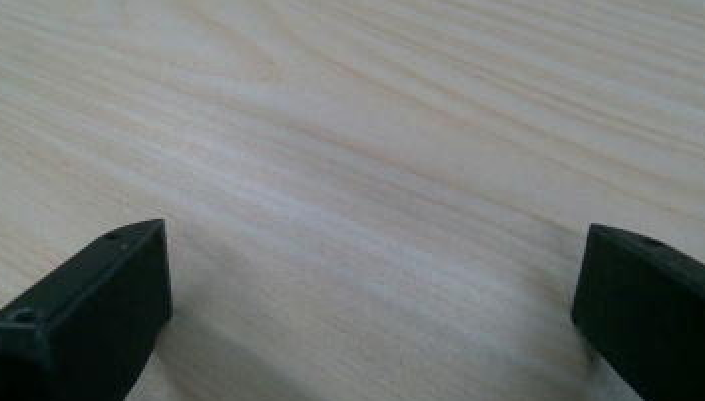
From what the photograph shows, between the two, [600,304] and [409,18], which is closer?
[600,304]

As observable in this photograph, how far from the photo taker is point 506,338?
0.097 metres

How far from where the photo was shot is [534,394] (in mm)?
92

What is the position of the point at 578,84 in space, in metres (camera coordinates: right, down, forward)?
(0.068, -0.035, 0.134)

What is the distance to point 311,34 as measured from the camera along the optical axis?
0.140 m

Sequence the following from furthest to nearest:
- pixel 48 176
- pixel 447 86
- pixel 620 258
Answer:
pixel 447 86 → pixel 48 176 → pixel 620 258

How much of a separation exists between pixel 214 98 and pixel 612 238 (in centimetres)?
10.5

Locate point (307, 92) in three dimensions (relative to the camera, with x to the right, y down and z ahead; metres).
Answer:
(-0.013, -0.032, 0.128)

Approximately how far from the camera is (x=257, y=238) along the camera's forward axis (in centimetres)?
10.6

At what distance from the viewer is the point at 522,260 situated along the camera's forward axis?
0.107 m

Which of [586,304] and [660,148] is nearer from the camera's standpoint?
[586,304]

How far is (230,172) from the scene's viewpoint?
0.114 meters

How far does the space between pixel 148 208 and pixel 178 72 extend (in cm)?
4.7

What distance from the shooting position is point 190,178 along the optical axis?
113 millimetres

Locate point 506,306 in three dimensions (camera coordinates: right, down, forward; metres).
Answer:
(0.035, 0.024, 0.101)

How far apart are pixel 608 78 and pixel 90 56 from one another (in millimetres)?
160

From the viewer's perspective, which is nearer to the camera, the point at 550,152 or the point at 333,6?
the point at 550,152

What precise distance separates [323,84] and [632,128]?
8.9cm

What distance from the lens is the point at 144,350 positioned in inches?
2.85

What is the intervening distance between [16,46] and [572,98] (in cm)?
17.3

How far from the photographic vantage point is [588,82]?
0.135 metres

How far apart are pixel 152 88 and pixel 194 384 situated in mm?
86

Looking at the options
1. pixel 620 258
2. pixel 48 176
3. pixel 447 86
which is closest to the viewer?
pixel 620 258
